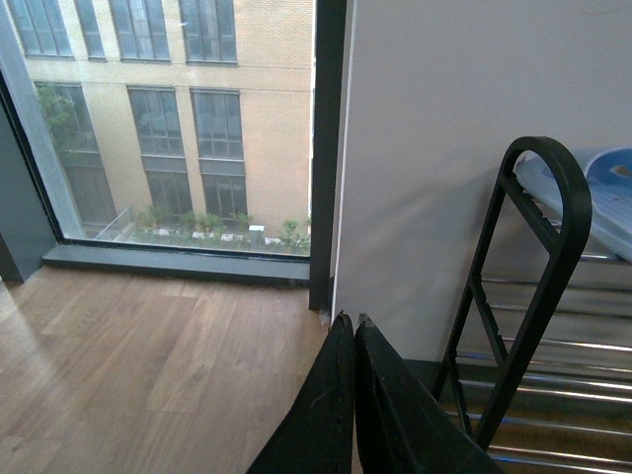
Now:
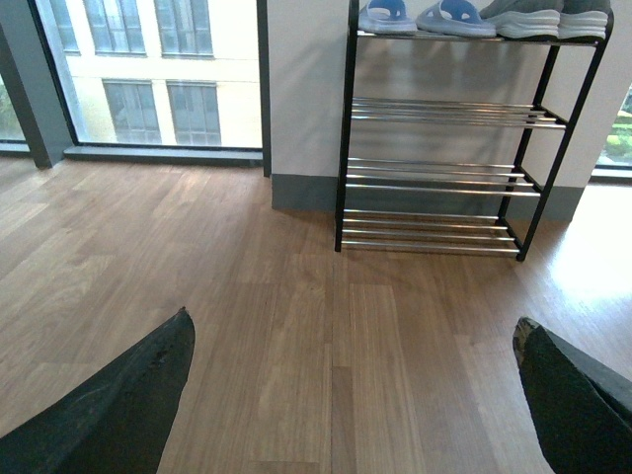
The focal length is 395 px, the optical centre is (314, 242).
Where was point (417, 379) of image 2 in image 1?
hidden
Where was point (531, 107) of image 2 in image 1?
hidden
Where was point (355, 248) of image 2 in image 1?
hidden
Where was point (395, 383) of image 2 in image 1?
hidden
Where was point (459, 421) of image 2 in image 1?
hidden
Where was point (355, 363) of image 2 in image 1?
hidden
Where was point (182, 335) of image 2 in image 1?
on the gripper
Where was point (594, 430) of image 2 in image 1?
on the gripper
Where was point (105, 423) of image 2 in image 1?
on the gripper
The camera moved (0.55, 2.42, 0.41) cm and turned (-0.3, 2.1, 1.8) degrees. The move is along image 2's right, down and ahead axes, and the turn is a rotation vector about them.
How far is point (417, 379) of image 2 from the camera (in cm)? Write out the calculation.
Same point in image 1: hidden, so can't triangulate
Depth by eye: about 69.7 cm
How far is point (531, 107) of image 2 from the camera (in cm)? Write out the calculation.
Same point in image 1: hidden, so can't triangulate
Depth by eye: about 98.2 cm
